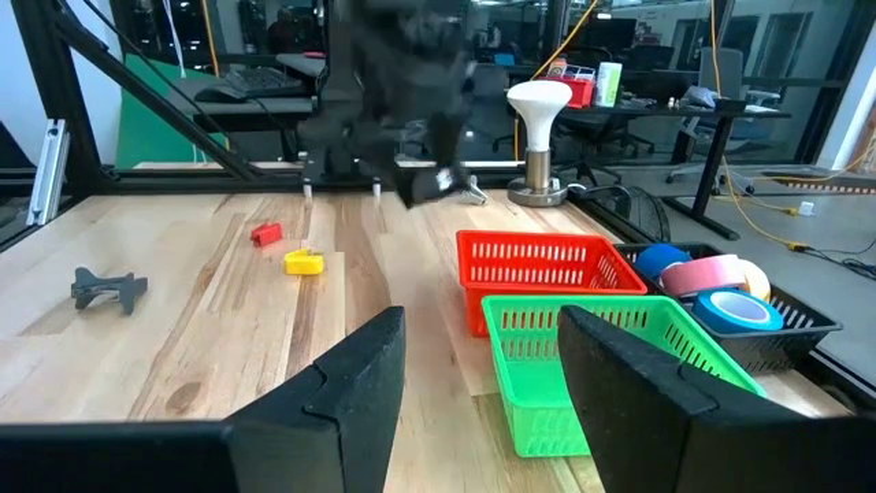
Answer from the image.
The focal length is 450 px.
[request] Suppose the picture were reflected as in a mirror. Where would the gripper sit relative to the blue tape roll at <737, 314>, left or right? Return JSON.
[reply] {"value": "right"}
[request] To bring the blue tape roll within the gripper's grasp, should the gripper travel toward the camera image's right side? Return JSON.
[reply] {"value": "yes"}
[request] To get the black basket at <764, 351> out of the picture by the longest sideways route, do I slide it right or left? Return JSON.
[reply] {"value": "left"}
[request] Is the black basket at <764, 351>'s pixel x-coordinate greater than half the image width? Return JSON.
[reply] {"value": "yes"}
